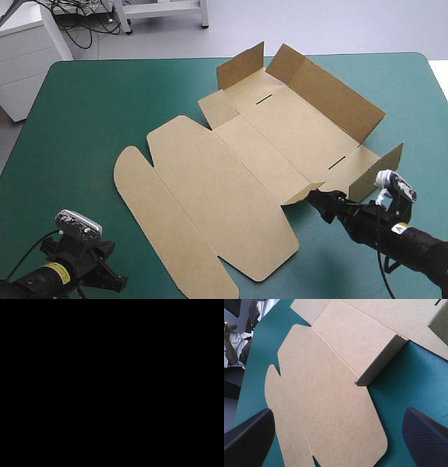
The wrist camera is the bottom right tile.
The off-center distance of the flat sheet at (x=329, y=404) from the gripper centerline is 1.5 centimeters left.
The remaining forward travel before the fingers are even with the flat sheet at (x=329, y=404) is 20.7 centimeters.
